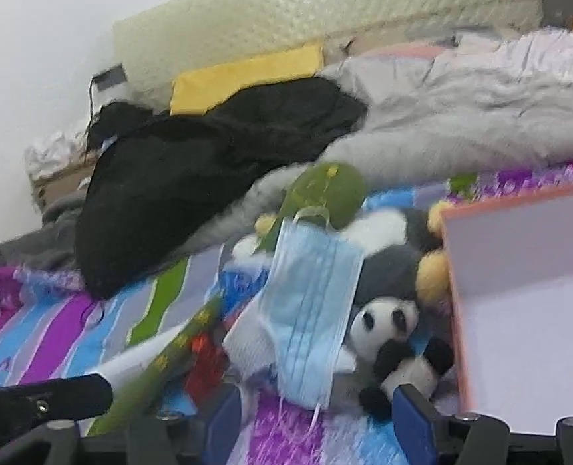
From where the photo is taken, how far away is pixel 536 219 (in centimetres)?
49.4

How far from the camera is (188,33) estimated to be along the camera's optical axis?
1968 mm

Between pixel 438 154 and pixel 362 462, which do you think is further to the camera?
pixel 438 154

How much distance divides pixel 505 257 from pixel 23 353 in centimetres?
75.2

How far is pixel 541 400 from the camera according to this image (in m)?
0.382

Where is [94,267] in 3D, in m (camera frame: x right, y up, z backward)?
(-0.337, -0.057, -0.824)

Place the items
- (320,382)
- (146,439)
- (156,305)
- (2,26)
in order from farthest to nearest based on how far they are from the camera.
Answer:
(2,26)
(156,305)
(320,382)
(146,439)

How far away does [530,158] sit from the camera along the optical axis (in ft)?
2.377

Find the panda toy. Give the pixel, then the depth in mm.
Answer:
(392,342), 428 mm

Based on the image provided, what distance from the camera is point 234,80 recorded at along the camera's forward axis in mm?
1877

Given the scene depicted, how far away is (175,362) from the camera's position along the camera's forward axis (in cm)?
54.1

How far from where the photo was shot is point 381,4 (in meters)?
1.833

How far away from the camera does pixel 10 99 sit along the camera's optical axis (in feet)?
6.040

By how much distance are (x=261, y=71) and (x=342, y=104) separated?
2.899ft

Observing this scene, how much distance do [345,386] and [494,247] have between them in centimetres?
23.0

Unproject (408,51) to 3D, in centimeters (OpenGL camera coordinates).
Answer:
(34.1, 52.3, -132.1)

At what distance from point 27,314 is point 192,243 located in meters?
0.381

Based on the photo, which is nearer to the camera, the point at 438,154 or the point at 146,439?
the point at 146,439
